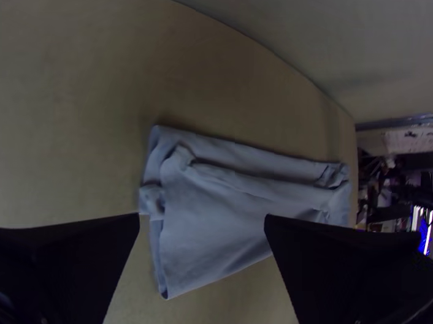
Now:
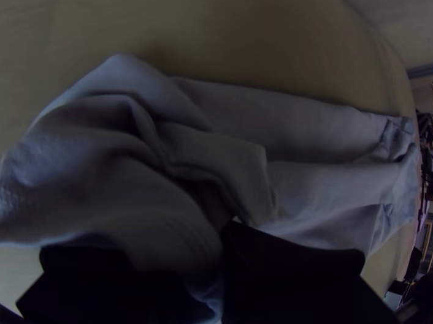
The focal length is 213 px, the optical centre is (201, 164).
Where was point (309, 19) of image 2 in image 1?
[287, 104]
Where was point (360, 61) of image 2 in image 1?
[312, 127]
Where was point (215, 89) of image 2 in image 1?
[247, 147]
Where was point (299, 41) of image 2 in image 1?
[279, 120]
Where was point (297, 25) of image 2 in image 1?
[280, 110]
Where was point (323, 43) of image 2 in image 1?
[291, 120]
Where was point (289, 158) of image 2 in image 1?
[268, 179]
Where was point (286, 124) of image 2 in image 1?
[269, 164]
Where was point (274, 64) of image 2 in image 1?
[266, 135]
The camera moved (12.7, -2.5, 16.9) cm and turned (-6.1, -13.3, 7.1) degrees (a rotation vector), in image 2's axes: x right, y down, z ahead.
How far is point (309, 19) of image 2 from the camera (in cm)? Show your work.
Same point in image 1: (287, 104)
Lens distortion: too large to triangulate
Depth ≈ 18.6 cm
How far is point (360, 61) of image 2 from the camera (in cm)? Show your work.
Same point in image 1: (312, 127)
Lens distortion: too large to triangulate
Depth ≈ 23.2 cm
